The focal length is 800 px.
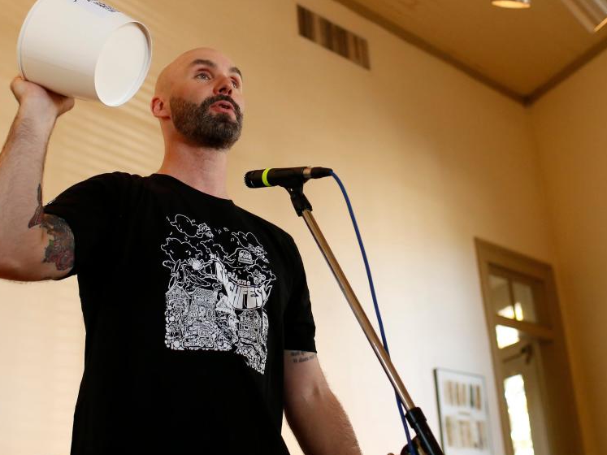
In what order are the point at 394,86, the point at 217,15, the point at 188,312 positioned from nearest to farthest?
the point at 188,312 < the point at 217,15 < the point at 394,86

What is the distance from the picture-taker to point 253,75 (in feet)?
11.9

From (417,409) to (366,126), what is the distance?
3.02m

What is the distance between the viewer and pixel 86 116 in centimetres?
291

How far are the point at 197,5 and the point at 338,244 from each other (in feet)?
4.02

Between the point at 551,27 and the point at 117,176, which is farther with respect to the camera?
the point at 551,27

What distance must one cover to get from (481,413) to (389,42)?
2128 millimetres

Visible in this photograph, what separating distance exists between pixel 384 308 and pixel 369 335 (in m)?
2.38

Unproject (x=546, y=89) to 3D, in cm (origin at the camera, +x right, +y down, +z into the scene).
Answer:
(161, -91, 524)

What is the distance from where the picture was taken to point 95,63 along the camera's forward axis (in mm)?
1180

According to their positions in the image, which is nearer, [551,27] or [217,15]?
[217,15]

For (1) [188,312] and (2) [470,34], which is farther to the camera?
(2) [470,34]

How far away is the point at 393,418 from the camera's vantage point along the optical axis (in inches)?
135

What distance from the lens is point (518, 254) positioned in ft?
15.2

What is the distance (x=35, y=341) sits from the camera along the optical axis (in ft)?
8.21

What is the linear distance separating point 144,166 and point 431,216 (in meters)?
1.74

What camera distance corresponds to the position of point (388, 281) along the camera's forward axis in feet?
12.3

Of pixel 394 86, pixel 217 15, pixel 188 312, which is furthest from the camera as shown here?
pixel 394 86

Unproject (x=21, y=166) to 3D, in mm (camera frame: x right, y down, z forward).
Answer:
(-386, -84, 1104)

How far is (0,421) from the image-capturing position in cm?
234

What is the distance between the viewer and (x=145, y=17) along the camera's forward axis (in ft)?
10.7

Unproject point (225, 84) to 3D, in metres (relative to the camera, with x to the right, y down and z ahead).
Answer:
(-0.16, -0.30, 1.68)

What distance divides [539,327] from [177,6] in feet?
8.85
